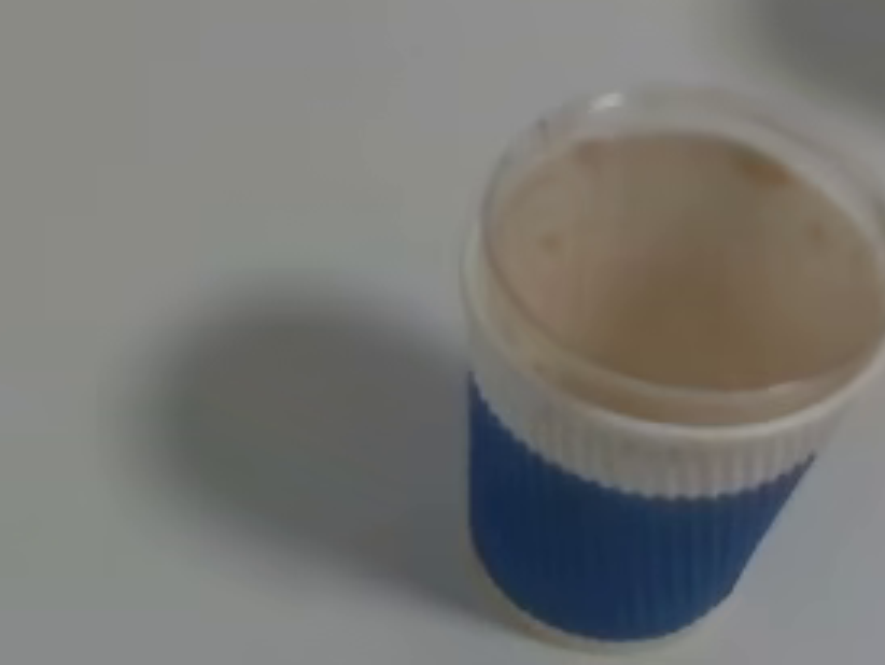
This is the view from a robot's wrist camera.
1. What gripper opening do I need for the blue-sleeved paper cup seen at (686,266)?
0.070 meters.
